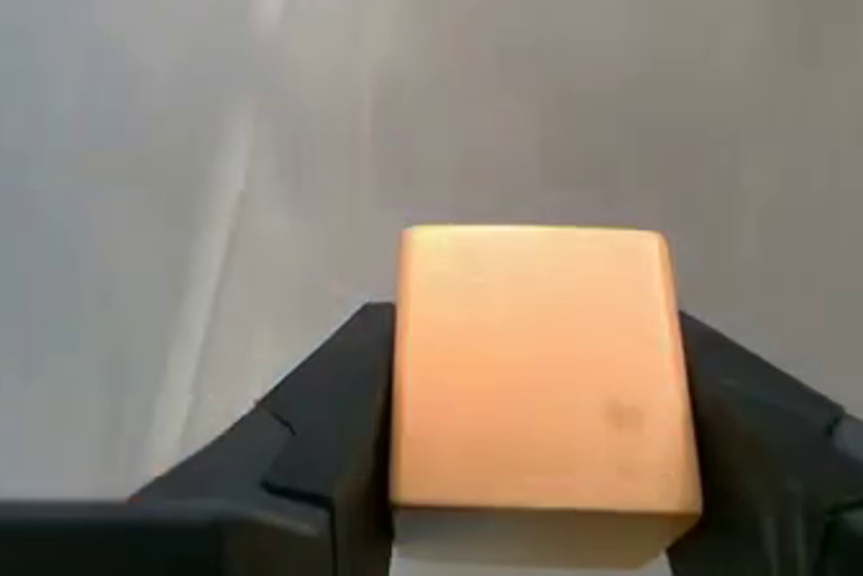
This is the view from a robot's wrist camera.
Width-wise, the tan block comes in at 3.0 centimeters.
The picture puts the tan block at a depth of 8.2 centimeters.
